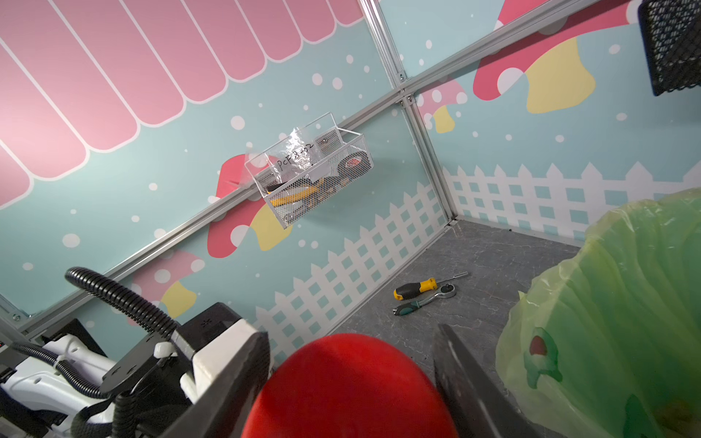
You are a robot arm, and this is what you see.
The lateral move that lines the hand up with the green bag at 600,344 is 189 millimeters right.
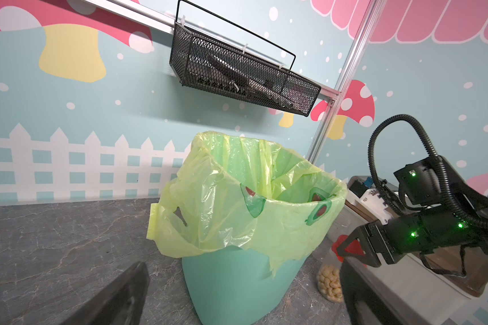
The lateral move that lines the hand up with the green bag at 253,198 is 12 millimeters right.
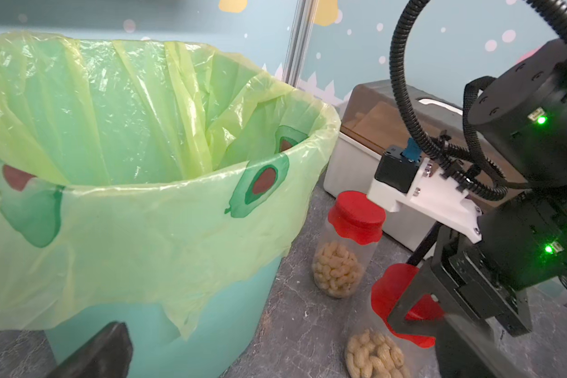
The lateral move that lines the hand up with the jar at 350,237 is 87 millimeters right.
